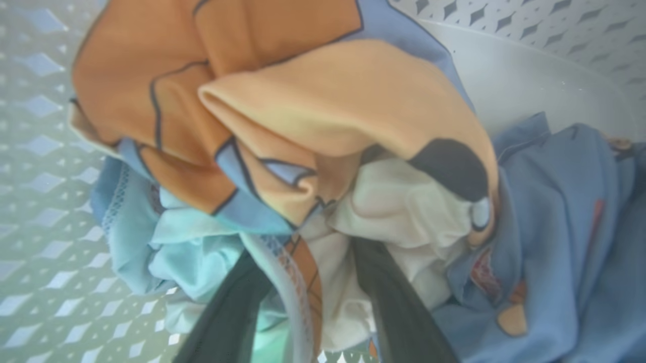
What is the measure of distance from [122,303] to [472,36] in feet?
0.690

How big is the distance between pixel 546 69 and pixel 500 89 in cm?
1.9

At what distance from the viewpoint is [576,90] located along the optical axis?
105mm

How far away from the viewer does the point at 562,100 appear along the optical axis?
0.109 m

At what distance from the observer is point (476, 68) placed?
0.110 meters

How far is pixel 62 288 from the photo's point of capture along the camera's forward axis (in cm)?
10.1

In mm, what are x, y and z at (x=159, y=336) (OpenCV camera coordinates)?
(-91, 90, 136)

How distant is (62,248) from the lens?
0.326 feet

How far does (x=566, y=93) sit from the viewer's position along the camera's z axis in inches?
4.21

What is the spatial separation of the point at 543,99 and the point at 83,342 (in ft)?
0.785

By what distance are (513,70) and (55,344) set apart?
0.750 ft

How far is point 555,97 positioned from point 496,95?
25 millimetres

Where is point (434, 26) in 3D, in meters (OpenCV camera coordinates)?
(0.046, -0.062, 0.101)

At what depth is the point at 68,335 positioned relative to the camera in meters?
0.102

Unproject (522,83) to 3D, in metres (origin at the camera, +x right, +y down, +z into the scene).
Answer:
(0.091, -0.043, 0.110)

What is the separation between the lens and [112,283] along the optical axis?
123 millimetres

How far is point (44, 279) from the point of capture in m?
0.093
